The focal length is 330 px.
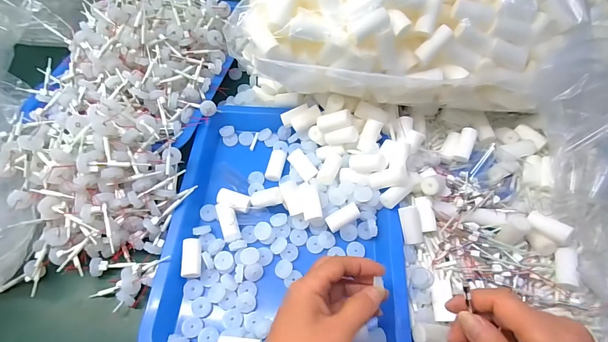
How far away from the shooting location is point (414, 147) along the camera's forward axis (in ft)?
1.286

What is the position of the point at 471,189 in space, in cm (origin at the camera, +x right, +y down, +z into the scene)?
(20.2, 2.3, 39.5)

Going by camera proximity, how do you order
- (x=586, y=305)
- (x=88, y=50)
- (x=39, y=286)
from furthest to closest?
(x=88, y=50)
(x=39, y=286)
(x=586, y=305)

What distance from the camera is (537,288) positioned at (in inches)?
13.62

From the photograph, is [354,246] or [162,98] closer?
[354,246]

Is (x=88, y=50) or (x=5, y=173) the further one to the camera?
(x=88, y=50)

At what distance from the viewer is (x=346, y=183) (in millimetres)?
399

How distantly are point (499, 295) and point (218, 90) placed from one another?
415 millimetres

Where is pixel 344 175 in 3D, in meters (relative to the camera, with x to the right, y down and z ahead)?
(0.051, 0.006, 0.408)

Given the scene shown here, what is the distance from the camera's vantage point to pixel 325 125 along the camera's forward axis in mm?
407

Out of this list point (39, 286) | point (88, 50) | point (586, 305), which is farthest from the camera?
point (88, 50)

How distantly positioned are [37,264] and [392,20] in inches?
18.46

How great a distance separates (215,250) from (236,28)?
243 mm

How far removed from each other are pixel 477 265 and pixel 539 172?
0.143 m

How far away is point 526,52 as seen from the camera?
0.370 meters

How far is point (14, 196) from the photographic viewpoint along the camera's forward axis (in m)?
0.361

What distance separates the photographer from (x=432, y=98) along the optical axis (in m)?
0.439

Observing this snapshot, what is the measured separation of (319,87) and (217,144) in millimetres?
170

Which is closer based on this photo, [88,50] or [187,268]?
[187,268]

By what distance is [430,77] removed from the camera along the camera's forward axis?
0.375 m

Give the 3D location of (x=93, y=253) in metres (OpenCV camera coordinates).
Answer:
(-0.241, 0.094, 0.371)

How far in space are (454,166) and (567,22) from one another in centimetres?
18.9

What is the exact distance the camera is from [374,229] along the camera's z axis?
37.5 cm
